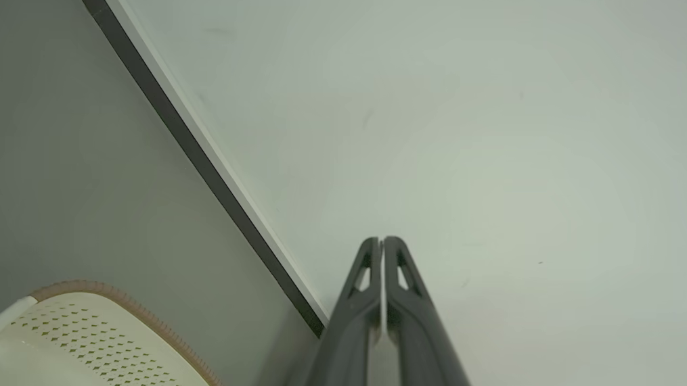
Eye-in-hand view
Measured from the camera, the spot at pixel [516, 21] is 47.3 centimeters away.
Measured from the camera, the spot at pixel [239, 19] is 55.6 centimeters away.
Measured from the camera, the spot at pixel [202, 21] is 56.8 centimeters away.
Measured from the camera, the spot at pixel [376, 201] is 66.4 centimeters away.
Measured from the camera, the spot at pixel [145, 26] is 59.0 centimeters away.
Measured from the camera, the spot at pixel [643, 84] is 46.6 centimeters away.
